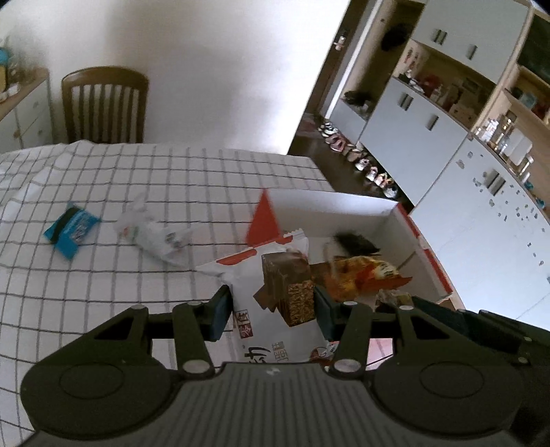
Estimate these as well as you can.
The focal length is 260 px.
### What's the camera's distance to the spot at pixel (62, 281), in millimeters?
Approx. 277 millimeters

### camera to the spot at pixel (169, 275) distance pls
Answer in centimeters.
Approx. 35.0 centimeters

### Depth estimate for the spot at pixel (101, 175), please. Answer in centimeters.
Approx. 43.0 centimeters

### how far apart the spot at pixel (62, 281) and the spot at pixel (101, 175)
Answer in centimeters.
Approx. 24.3 centimeters

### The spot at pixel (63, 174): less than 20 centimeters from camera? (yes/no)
No

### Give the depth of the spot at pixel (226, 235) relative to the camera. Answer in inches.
Approx. 17.1 inches

